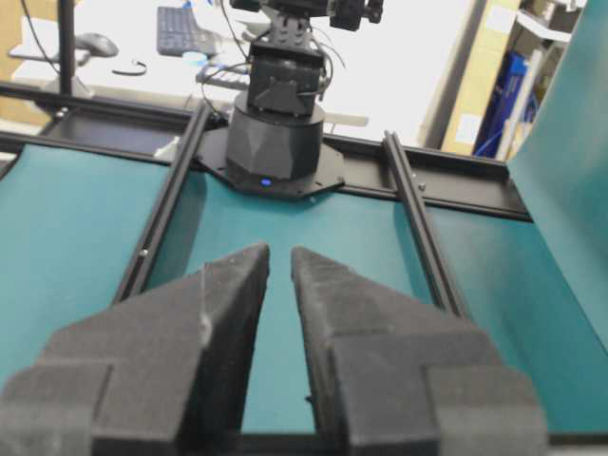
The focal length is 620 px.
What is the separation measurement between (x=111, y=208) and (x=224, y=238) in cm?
13.5

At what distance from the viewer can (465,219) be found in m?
0.84

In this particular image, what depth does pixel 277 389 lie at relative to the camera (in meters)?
0.51

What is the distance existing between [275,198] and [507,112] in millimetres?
2132

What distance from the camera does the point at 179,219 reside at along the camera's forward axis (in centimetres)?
70.8

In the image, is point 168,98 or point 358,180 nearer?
point 358,180

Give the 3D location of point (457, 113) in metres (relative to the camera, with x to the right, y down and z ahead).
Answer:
(0.617, -0.484, 2.420)

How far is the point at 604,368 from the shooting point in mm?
616

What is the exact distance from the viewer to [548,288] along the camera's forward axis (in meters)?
0.73

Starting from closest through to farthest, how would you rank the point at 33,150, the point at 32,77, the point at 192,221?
the point at 192,221, the point at 33,150, the point at 32,77

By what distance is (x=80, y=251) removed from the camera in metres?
0.62

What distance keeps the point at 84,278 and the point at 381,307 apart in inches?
21.35

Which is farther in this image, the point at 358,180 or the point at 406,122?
the point at 406,122

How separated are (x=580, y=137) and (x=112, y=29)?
1.23m

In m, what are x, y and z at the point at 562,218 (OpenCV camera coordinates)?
(0.333, -0.024, 0.781)

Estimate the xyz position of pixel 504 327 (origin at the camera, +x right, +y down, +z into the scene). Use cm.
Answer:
(21.4, 9.4, 64.4)

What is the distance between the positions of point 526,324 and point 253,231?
12.50 inches

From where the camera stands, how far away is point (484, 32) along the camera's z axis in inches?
89.82

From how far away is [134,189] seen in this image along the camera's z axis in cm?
74.9

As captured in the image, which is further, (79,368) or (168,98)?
(168,98)

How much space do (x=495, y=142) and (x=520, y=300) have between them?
2184mm

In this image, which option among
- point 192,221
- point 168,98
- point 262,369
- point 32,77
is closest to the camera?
point 262,369

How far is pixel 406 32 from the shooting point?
2.26m
